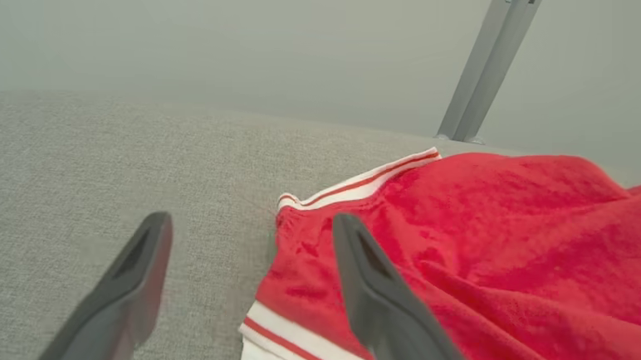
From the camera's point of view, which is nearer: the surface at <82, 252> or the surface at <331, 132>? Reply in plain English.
The surface at <82, 252>, it seems.
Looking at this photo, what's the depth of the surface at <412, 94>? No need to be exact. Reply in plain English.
Close to 0.74 metres.
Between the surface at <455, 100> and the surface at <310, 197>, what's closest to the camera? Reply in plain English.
The surface at <310, 197> is nearer.
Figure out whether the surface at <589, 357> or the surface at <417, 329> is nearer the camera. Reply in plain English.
The surface at <417, 329> is the nearer one.
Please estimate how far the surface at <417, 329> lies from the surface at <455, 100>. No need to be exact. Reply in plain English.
About 0.73 metres apart.
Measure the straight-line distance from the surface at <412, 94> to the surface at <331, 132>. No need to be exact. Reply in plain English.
Somewhere around 0.37 metres.
